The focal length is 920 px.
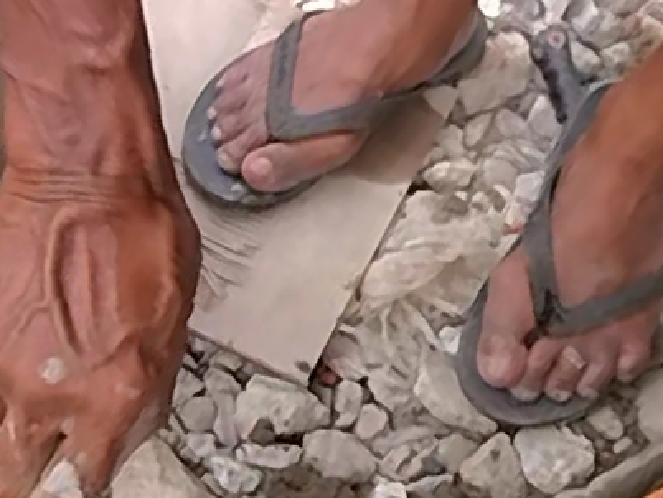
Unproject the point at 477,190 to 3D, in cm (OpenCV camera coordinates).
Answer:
(10.7, -4.2, 69.6)

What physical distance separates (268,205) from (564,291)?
201mm

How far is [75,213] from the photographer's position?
31.0cm

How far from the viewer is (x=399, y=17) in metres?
0.62

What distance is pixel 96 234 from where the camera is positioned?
310 millimetres

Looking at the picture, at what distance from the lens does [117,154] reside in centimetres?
31.3

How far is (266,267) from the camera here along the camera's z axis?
60.9 centimetres

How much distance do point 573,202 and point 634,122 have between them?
5.8cm

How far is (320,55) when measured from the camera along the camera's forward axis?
0.65 metres

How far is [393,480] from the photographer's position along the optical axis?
582 mm

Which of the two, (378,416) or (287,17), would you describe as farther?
(287,17)

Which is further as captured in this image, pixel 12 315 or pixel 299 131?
pixel 299 131

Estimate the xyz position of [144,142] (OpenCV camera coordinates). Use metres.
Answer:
(-0.064, -0.036, 0.317)

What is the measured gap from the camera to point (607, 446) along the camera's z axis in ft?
1.98

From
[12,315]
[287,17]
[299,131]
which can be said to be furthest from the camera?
[287,17]

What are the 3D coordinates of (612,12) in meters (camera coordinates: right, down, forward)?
(0.228, -0.191, 0.790)

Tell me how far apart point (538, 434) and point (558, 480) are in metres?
0.03

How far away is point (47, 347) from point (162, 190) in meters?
0.07

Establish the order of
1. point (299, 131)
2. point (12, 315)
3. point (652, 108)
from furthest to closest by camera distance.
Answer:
point (299, 131) → point (652, 108) → point (12, 315)

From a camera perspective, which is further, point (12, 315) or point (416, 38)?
point (416, 38)

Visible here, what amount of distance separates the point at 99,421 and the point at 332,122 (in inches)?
14.25

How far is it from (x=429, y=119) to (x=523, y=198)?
0.294ft

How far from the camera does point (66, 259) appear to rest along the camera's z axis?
0.31m
